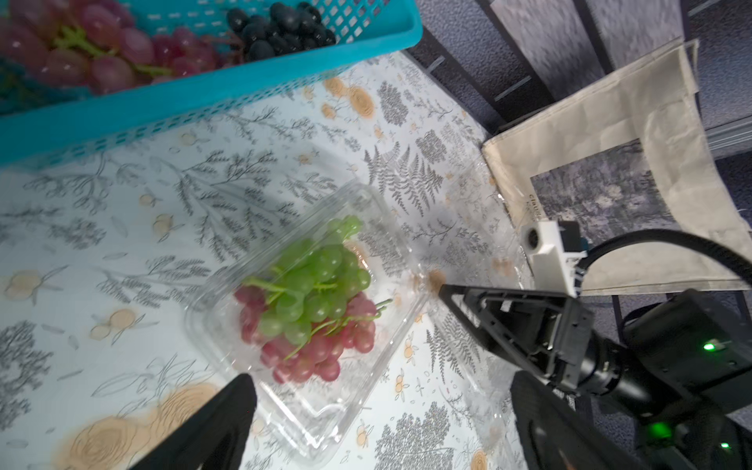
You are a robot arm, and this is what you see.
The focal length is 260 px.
1. Where is the container at (x=309, y=413) relative to my fingertips, in my own frame? (Unit: centimetres) No need to be exact.
left by 6 centimetres, down by 15 centimetres and forward by 8 centimetres
